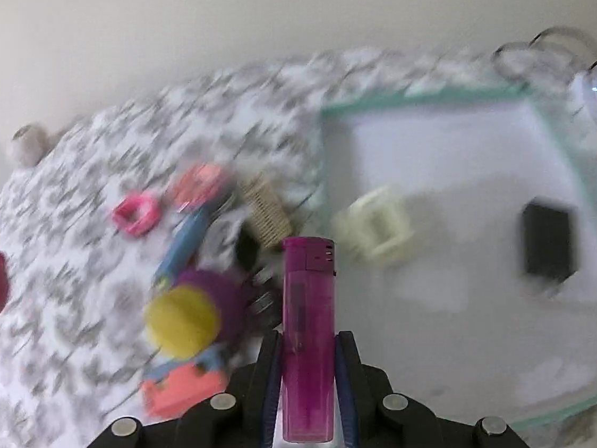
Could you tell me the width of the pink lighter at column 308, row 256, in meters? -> Something like 0.018 meters.
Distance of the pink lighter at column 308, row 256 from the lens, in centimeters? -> It's roughly 12.5 centimeters from the lens.
